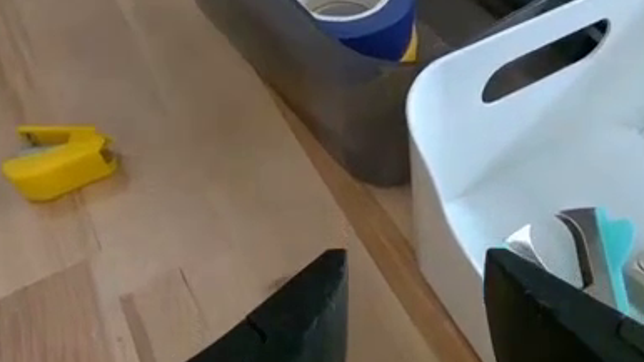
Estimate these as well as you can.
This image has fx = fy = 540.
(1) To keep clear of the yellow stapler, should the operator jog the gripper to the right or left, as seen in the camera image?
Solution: Right.
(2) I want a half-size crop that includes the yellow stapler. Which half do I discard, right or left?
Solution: Right.
